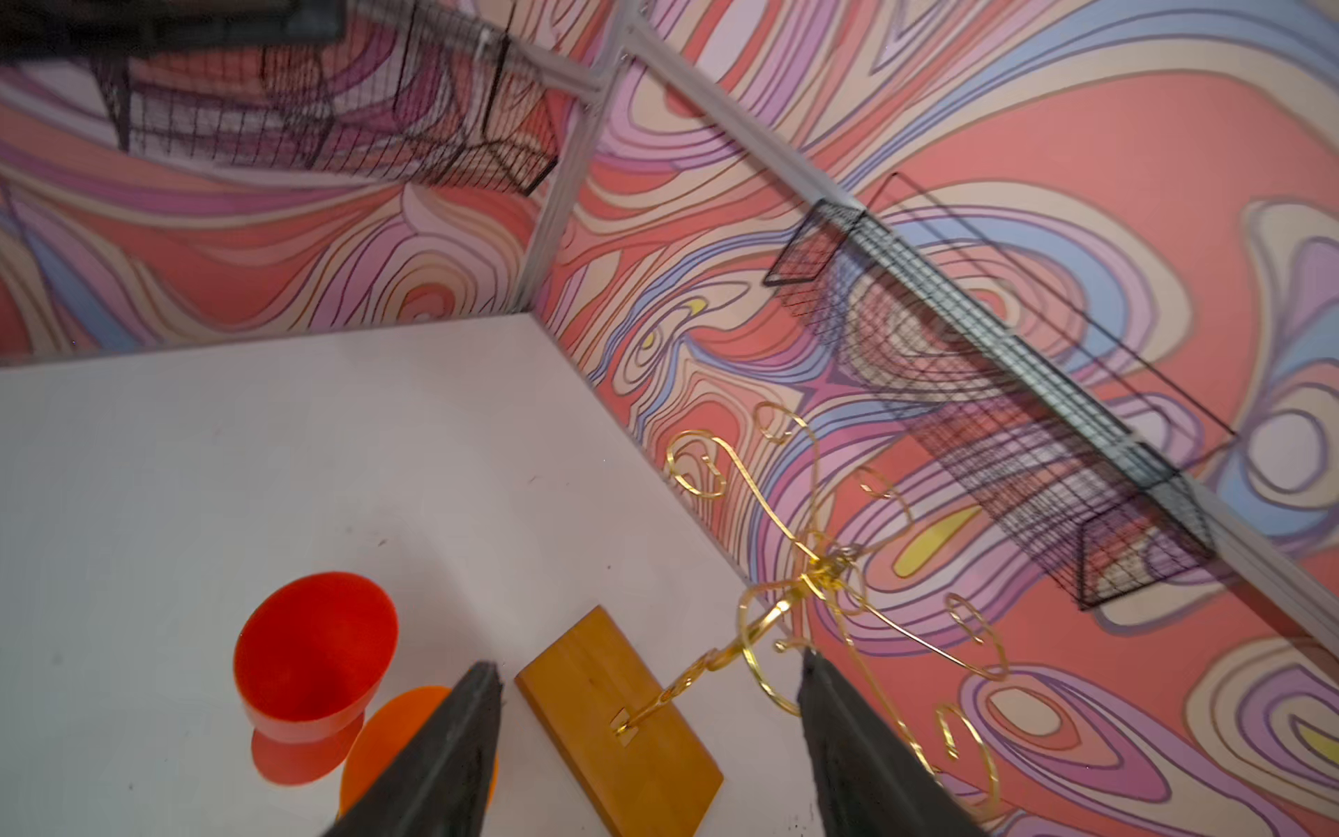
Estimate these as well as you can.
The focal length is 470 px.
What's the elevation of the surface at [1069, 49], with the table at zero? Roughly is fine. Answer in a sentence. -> Measured up from the table, the surface at [1069, 49] is at 66 centimeters.
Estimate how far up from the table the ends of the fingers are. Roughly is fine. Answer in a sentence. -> To bring its tips level with the table, the hand must descend 42 centimeters.
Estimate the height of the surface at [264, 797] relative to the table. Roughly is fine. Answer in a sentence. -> Relative to the table, the height of the surface at [264, 797] is 0 centimeters.
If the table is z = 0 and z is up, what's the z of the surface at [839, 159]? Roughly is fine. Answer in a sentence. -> Measured up from the table, the surface at [839, 159] is at 48 centimeters.
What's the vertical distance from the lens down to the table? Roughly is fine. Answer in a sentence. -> The camera is 51 centimeters above the table.
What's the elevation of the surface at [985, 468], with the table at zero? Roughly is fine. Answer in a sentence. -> The surface at [985, 468] is 34 centimeters above the table.
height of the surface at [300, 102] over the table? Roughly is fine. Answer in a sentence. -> Relative to the table, the height of the surface at [300, 102] is 26 centimeters.
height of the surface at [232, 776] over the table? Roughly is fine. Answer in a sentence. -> Relative to the table, the height of the surface at [232, 776] is 0 centimeters.
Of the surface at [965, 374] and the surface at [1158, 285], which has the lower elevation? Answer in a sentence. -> The one that's lower is the surface at [965, 374].
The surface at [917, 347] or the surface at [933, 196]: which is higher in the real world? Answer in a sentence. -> Of the surface at [917, 347] and the surface at [933, 196], the surface at [933, 196] is higher.
